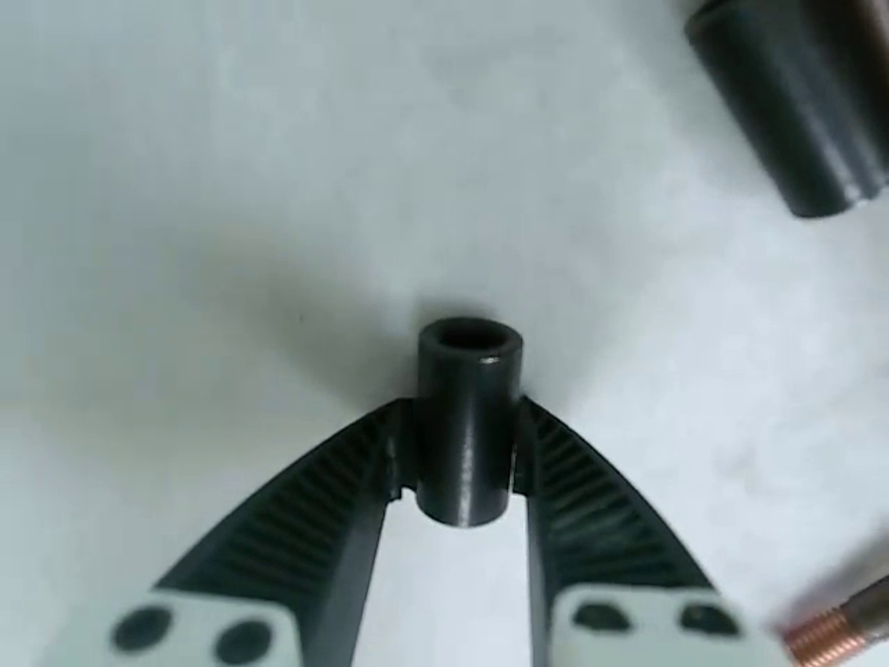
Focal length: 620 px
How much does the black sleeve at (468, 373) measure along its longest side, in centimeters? That's around 4.5cm.
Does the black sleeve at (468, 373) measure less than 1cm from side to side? No.
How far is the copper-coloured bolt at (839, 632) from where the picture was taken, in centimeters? About 15.7cm.
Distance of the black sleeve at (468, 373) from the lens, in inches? I'd estimate 4.7in.
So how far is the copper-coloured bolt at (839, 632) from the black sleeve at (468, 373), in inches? My estimate is 4.8in.
